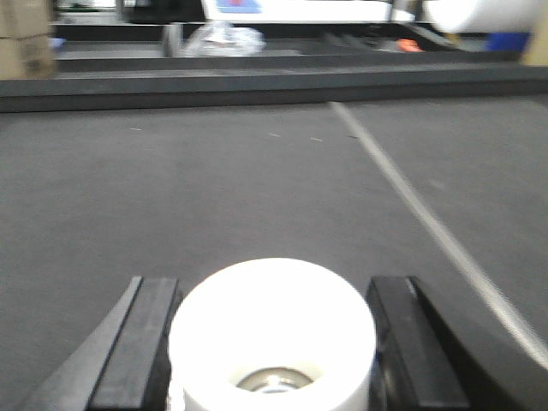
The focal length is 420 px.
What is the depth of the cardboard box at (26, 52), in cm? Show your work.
Physical span ≈ 8.3 cm
Endpoints: (26, 38), (28, 77)
Span in the image = √((28 − 26)² + (77 − 38)²) = 39 px
Depth = focal length × physical span / span in the image = 420 × 8.3 / 39 = 89.4 cm
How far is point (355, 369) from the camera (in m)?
0.088
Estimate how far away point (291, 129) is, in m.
0.976
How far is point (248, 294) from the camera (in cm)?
12.3
